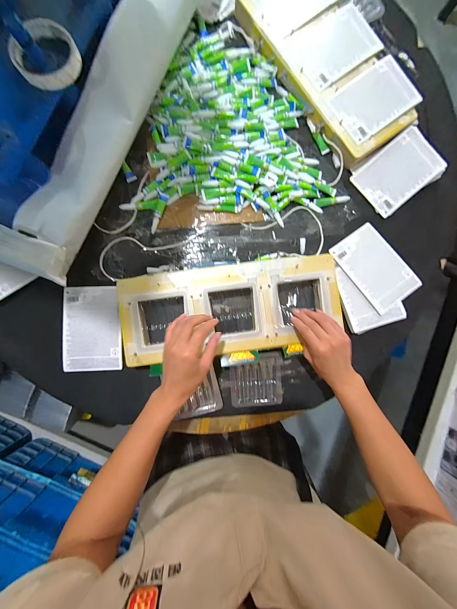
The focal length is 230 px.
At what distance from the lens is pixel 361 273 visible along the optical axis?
1.598ft

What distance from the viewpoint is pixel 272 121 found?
0.484 m

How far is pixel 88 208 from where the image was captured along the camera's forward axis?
424 millimetres

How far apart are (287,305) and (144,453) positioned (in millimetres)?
339

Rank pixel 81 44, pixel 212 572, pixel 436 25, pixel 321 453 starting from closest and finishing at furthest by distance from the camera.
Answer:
pixel 212 572 < pixel 81 44 < pixel 321 453 < pixel 436 25

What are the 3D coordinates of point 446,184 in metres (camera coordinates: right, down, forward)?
(0.467, -0.257, 0.495)

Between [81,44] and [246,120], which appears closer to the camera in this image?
[81,44]

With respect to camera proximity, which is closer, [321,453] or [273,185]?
[273,185]

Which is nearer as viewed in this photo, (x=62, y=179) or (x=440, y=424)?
(x=62, y=179)

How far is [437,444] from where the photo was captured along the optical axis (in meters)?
0.497

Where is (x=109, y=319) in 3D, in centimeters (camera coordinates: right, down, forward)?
(-24.6, 3.2, 47.6)

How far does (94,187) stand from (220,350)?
0.378 m

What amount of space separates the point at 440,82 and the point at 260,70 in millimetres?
412

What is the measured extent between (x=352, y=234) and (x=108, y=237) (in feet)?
1.684

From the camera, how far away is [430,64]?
1.738 ft

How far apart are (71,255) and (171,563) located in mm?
462

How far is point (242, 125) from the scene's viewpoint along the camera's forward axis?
463 millimetres

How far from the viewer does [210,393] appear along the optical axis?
46.2 centimetres

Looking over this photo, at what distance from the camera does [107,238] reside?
47.6cm

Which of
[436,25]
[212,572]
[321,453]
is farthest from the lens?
[436,25]

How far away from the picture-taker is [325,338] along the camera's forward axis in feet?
1.288

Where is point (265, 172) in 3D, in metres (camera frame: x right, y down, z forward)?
(0.075, -0.269, 0.472)

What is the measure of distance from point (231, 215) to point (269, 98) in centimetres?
27.2
